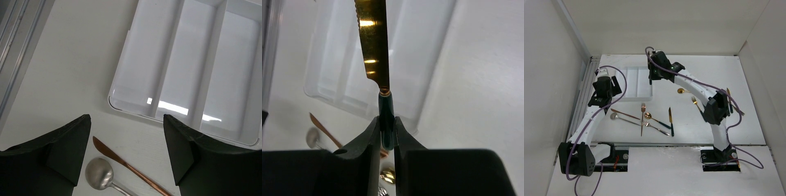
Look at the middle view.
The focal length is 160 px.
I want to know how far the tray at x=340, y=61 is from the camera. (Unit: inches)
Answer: Roughly 14 inches.
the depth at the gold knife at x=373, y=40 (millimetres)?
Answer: About 97 millimetres.
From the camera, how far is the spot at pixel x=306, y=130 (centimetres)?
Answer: The camera is 42 centimetres from the spot at pixel x=306, y=130.
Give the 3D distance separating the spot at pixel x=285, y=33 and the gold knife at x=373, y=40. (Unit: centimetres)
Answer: approx 44 centimetres
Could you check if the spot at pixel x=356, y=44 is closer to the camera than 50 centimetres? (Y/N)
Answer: Y
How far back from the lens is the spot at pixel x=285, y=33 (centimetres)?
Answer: 41 centimetres, roughly.
